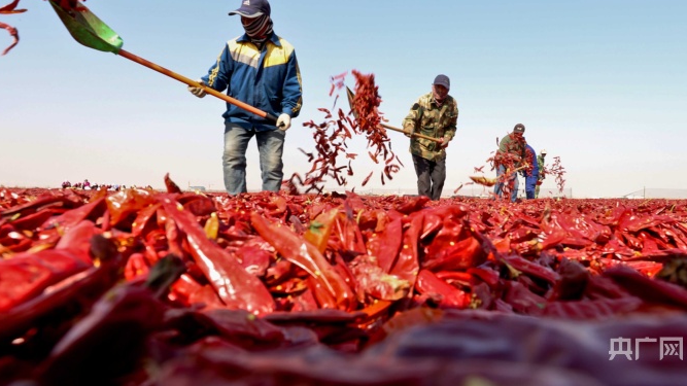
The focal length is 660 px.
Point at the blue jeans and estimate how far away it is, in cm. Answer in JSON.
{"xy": [239, 162], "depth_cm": 408.6}
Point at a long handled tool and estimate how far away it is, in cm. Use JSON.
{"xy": [114, 42], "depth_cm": 310.6}
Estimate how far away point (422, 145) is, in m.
5.555
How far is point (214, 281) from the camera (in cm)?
144.4
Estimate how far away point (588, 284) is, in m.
1.429
